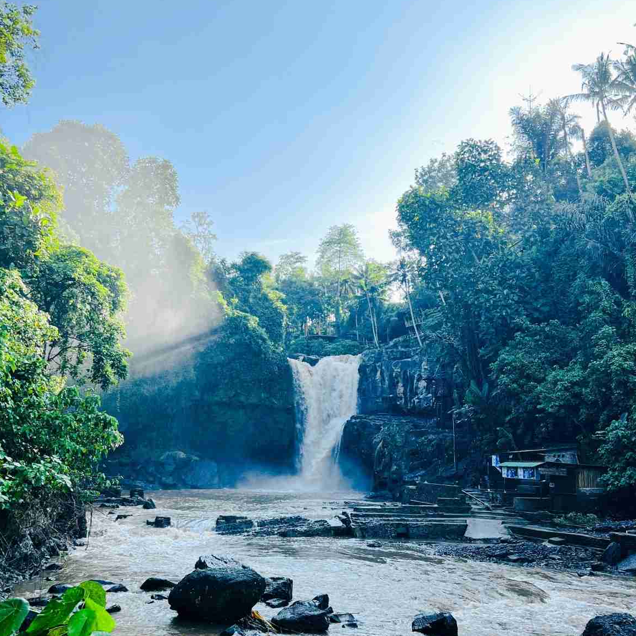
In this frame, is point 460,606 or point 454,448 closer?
point 460,606

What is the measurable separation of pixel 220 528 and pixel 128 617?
9.06 meters

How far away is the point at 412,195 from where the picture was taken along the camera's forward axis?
36.1 meters

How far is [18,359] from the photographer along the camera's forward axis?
864cm

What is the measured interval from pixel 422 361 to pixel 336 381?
7687 mm

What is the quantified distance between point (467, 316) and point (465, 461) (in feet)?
28.8

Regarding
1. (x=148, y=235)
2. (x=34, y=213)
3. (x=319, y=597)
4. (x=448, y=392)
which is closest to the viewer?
(x=319, y=597)

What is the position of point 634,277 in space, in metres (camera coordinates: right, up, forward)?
(14.75, 1.87, 22.84)

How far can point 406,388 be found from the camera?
35.2m

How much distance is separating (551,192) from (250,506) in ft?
98.9

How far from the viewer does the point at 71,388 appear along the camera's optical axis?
1037 cm

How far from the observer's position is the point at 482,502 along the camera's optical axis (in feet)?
65.4

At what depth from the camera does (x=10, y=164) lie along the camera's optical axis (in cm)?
1429

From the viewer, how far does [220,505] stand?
75.7 feet

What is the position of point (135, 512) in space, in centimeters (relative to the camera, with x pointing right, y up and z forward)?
(-723, -770, 1927)

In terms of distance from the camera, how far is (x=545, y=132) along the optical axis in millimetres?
41347

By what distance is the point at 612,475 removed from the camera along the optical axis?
15.9 meters

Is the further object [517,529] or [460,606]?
[517,529]

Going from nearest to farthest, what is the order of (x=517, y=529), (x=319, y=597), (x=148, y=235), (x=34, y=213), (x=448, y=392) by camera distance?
1. (x=319, y=597)
2. (x=34, y=213)
3. (x=517, y=529)
4. (x=448, y=392)
5. (x=148, y=235)

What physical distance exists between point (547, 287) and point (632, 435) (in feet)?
47.2

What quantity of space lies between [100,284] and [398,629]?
15.3 m

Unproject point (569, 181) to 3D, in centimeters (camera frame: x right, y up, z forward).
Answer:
(1959, 1058, 3812)

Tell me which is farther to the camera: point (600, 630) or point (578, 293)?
point (578, 293)
